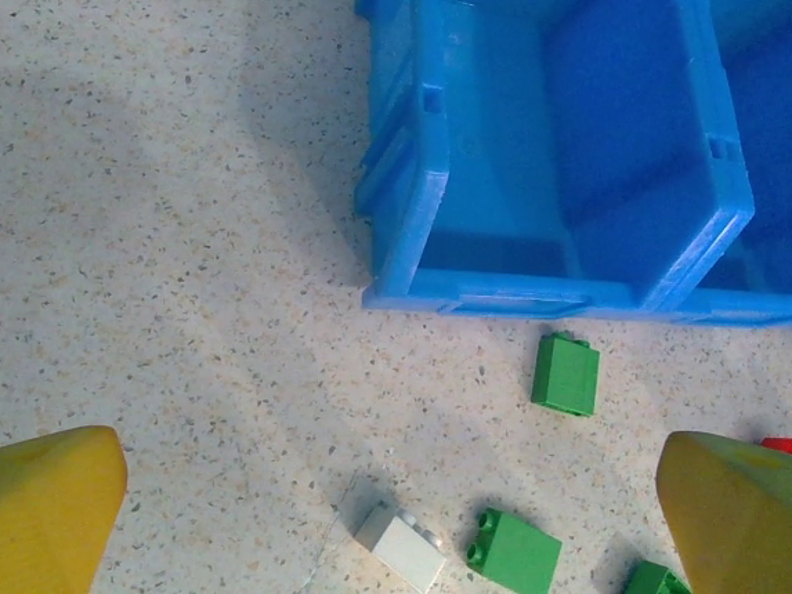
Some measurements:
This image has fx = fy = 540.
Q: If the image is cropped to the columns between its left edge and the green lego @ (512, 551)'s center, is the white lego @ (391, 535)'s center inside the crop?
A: Yes.
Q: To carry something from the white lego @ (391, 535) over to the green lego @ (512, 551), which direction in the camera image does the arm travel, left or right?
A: Right.
